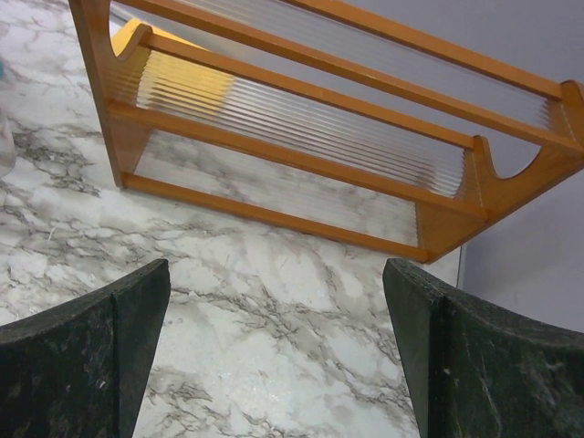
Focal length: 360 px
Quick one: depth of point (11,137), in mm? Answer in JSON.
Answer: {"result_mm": 494}
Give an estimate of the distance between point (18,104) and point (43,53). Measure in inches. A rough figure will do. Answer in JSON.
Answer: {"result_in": 5}
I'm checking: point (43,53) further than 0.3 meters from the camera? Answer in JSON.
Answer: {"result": true}
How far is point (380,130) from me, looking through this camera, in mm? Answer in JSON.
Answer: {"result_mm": 497}
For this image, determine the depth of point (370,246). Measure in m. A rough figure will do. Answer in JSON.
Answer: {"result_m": 0.56}
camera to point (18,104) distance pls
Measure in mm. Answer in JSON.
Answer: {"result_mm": 526}
